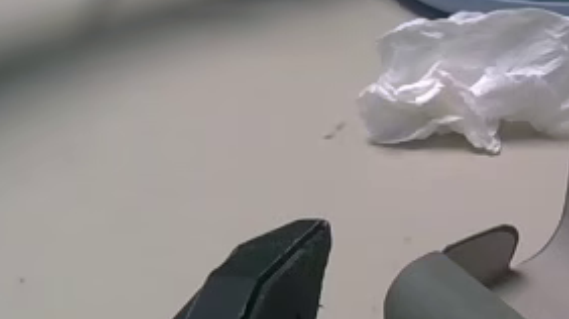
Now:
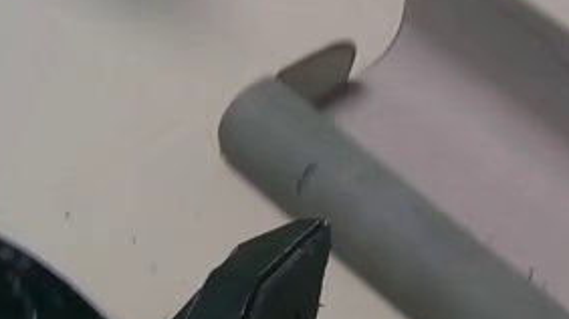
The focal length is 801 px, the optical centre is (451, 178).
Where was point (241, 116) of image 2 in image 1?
[406, 285]
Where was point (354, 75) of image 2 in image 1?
[515, 264]
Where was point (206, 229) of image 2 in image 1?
out of view
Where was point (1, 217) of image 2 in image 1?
out of view
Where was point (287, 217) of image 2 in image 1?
out of view
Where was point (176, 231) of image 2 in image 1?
out of view
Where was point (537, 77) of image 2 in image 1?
out of view
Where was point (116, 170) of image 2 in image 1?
out of view
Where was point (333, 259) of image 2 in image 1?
out of view
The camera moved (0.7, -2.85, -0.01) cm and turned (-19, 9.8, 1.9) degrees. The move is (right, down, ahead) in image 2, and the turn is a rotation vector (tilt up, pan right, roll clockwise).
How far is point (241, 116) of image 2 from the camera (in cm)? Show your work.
In image 1: (406, 285)
Lens distortion: small
Corrected for the turn = (406, 285) rotated by (19, -9.8, -1.9) degrees = (263, 19)
Parallax in y = 19 - 116 = -97 px
Pixels from centre = 19 - 178 = -159 px
Depth = (focal length * move down - pixels from centre * move ahead) / parallax = (801 * (-2.85) - (-159) * (-0.01)) / (-97) = (-2282.85 - 1.59) / (-97) = -2284.44 / (-97) = 23.6 cm
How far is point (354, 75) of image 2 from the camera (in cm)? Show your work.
In image 1: (515, 264)
Lens distortion: small
Corrected for the turn = (515, 264) rotated by (19, -9.8, -1.9) degrees = (375, -6)
Parallax in y = -6 - 75 = -81 px
Pixels from centre = -6 - 178 = -184 px
Depth = (focal length * move down - pixels from centre * move ahead) / parallax = (801 * (-2.85) - (-184) * (-0.01)) / (-81) = (-2282.85 - 1.84) / (-81) = -2284.69 / (-81) = 28.2 cm
